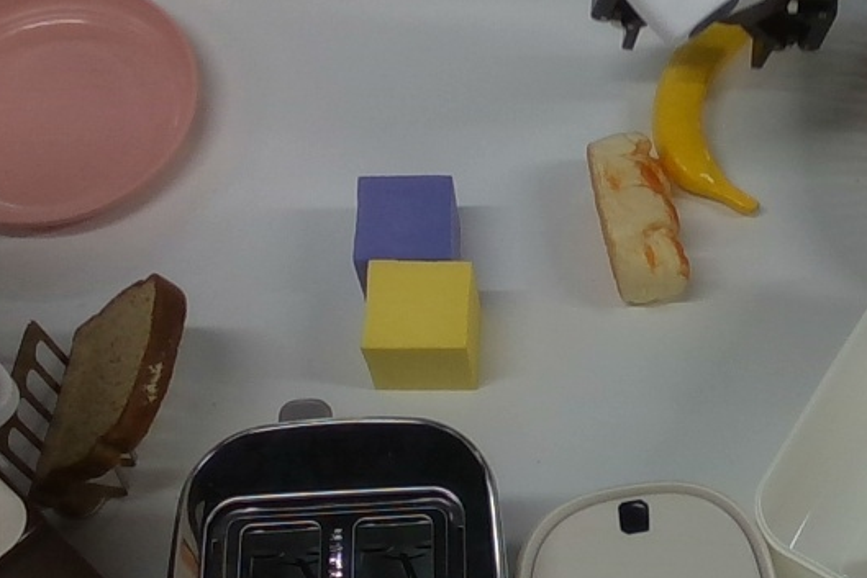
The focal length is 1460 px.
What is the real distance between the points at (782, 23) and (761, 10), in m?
0.096
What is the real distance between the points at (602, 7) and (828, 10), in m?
0.139
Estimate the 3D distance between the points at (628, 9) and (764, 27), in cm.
8.7
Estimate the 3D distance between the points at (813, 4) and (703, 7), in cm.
14.7
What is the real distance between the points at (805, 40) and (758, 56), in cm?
4.6
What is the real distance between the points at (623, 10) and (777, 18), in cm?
10.0
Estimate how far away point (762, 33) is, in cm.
91.0
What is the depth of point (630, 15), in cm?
91.2
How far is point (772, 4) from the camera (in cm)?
84.3
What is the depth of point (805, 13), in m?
0.892
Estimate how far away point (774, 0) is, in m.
0.830
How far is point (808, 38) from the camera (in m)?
0.924
